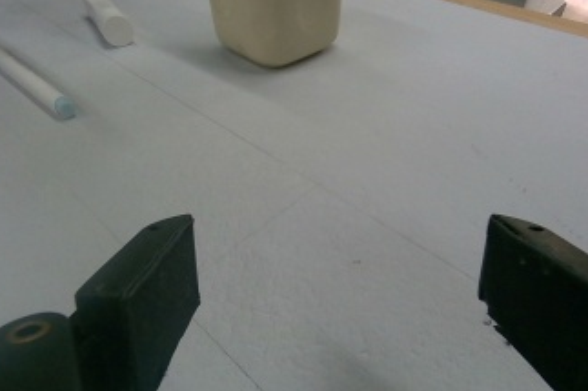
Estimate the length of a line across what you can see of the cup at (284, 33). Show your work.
Real size ≈ 9.3 cm
Edge pixels: (217, 33), (337, 33)
Size in pixels = 337 − 217 = 120 px
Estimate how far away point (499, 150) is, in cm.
22.9
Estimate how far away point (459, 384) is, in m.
0.137
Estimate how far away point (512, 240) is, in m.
0.087
